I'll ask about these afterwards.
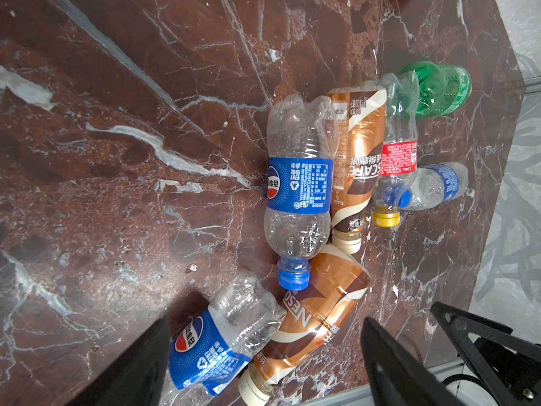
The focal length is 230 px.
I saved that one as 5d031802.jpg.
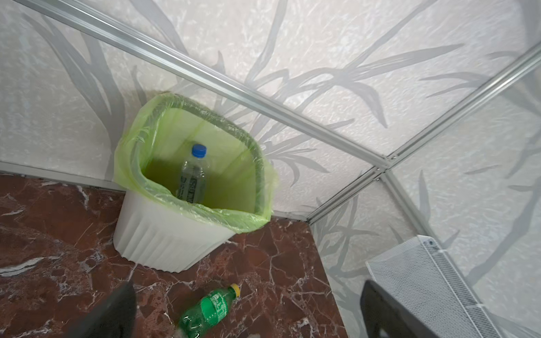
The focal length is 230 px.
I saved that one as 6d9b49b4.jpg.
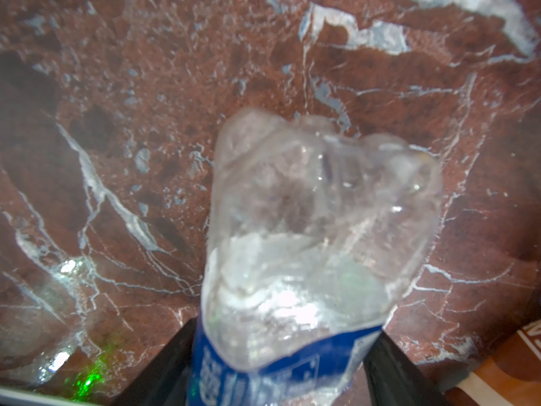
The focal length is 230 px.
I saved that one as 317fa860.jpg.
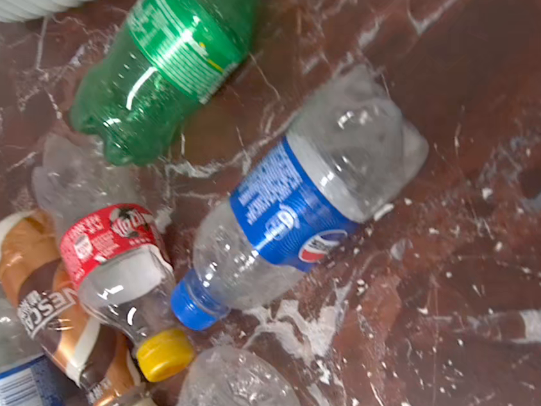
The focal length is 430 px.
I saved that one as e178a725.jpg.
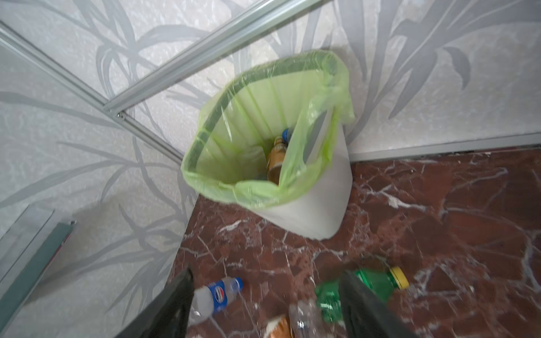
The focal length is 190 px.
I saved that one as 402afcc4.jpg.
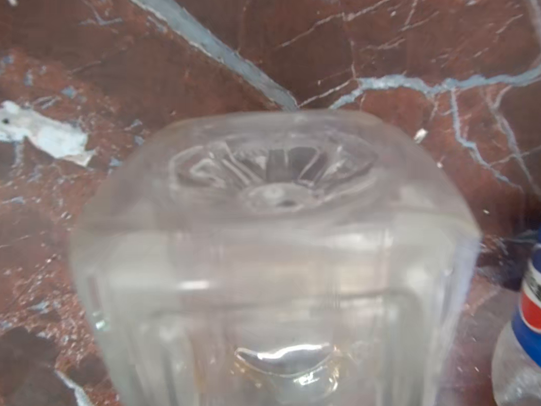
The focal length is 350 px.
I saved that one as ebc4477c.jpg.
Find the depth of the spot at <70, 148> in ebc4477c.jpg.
Approximately 11.8 cm.
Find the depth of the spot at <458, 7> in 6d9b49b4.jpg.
Approximately 50.2 cm.
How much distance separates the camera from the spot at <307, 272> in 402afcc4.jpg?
Approximately 44.3 cm.
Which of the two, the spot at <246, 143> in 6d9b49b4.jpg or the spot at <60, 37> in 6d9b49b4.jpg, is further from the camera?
The spot at <246, 143> in 6d9b49b4.jpg.
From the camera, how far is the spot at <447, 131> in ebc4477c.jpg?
Approximately 11.7 cm.
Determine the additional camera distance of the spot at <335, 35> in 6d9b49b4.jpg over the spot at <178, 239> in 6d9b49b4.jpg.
Approximately 6.4 cm.
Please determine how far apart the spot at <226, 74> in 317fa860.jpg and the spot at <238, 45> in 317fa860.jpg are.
Approximately 0.9 cm.
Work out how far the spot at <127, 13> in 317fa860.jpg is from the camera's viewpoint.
Approximately 7.4 cm.
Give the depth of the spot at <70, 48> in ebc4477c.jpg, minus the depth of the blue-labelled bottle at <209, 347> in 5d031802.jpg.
-5.7 cm.
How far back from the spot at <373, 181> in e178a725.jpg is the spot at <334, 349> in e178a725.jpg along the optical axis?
Approximately 4.2 cm.
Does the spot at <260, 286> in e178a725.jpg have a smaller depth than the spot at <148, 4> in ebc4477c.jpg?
No.
